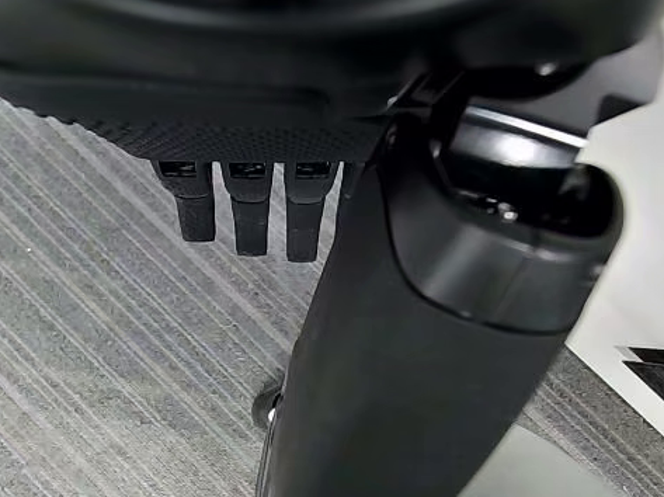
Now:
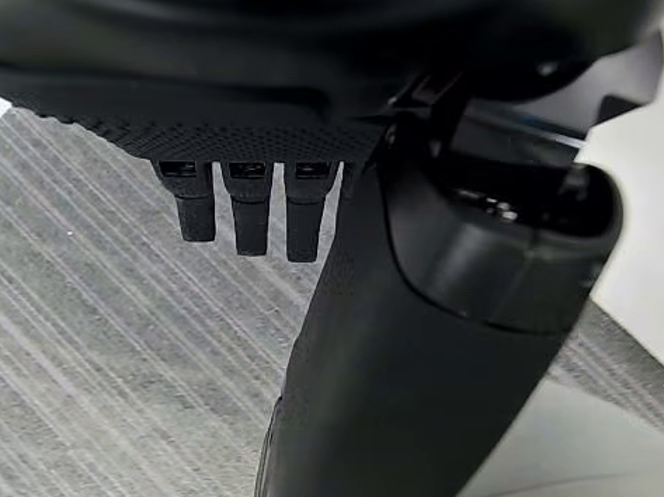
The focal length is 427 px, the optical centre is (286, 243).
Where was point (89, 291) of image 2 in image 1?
[47, 307]
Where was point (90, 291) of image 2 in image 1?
[48, 307]
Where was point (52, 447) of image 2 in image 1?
[6, 465]
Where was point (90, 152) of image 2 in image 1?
[52, 169]
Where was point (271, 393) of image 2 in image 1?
[228, 407]
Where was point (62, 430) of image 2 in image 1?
[16, 448]
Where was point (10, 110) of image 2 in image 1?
out of view
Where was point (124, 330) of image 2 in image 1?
[82, 346]
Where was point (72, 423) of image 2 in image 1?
[27, 440]
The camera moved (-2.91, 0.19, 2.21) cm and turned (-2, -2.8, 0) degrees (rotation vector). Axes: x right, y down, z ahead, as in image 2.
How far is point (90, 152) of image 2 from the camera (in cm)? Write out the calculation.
In image 1: (52, 169)
Lens distortion: small
With the camera's turn undone = (52, 169) rotated by (2, 2.8, 0) degrees = (77, 156)
Shift in x = 77 - 90 = -13 px
Pixels from centre = 77 - 286 = -209 px
Depth = (focal length * move right - pixels from centre * move ahead) / shift = (427 * (-2.91) - (-209) * 2.21) / (-13) = (-1242.57 - (-461.89)) / (-13) = -780.68 / (-13) = 60.1 cm
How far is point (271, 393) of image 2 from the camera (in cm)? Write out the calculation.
In image 1: (228, 407)
Lens distortion: small
With the camera's turn undone = (228, 407) rotated by (2, 2.8, 0) degrees = (250, 389)
Shift in x = 250 - 271 = -21 px
Pixels from centre = 250 - 286 = -36 px
Depth = (focal length * move right - pixels from centre * move ahead) / shift = (427 * (-2.91) - (-36) * 2.21) / (-21) = (-1242.57 - (-79.56)) / (-21) = -1163.01 / (-21) = 55.4 cm
